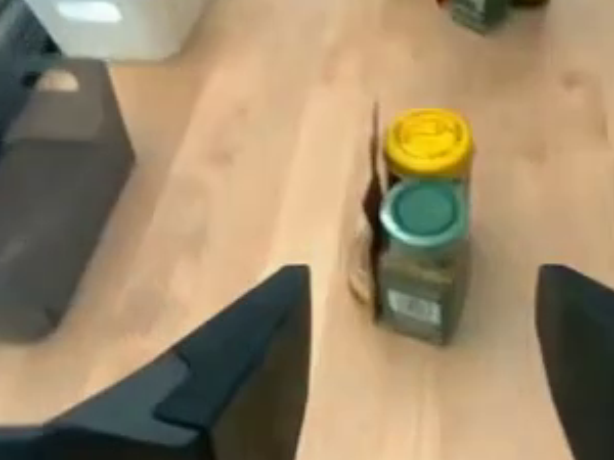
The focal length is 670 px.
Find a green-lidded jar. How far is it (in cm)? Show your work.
Position in the image: (424, 209)
Opposite edges: (379, 258), (467, 262)
Span in the image = √((467 − 379)² + (262 − 258)²) = 88 px
Real span ≈ 4.7 cm
Depth = focal length × real span / span in the image = 670 × 4.7 / 88 = 35.8 cm
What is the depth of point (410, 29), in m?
0.59
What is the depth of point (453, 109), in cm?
52.3
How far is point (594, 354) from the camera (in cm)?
8.3
